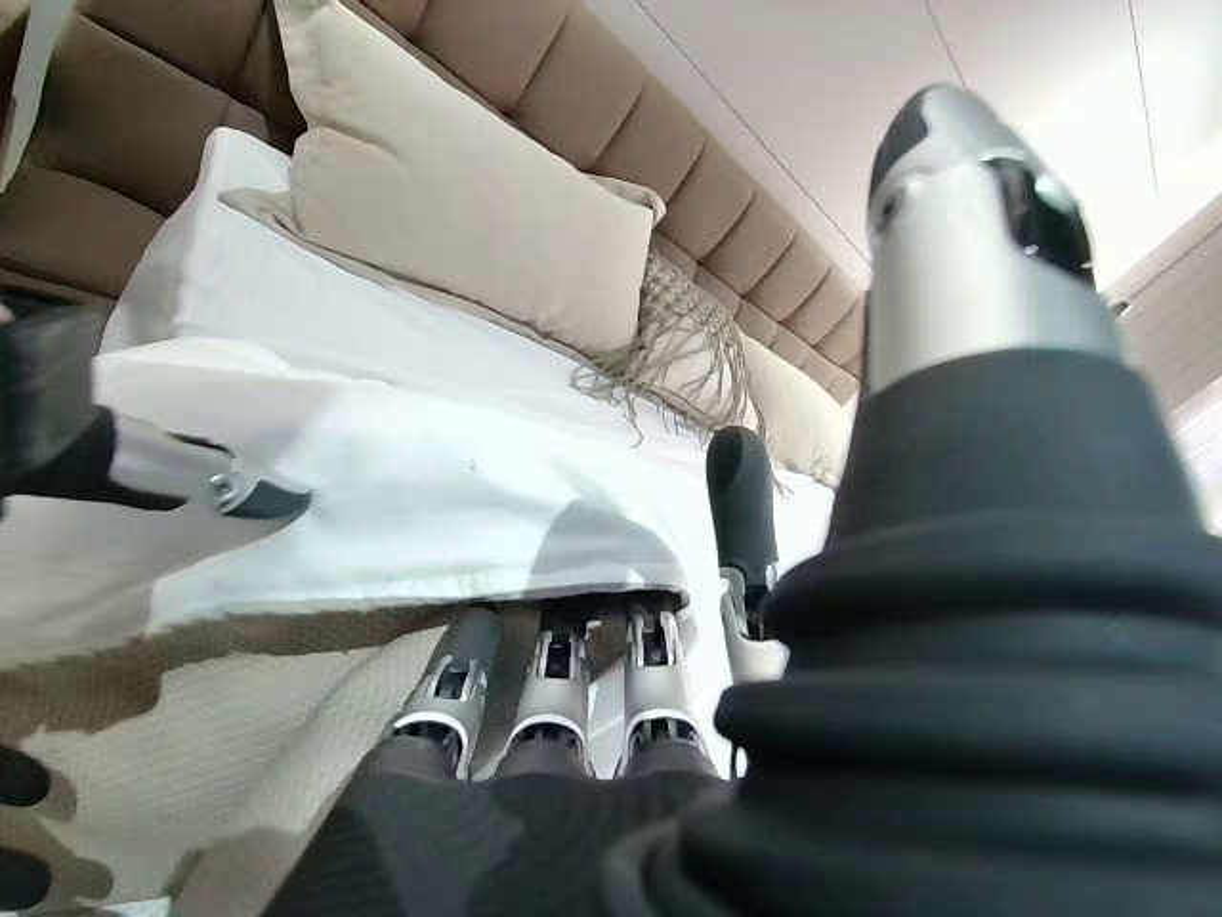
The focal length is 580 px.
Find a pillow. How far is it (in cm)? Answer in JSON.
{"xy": [417, 186], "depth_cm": 75.5}
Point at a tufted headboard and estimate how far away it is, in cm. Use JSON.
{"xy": [146, 75], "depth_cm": 74.5}
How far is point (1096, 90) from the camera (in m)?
1.423
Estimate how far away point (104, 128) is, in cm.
74.7
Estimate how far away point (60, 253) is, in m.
0.658
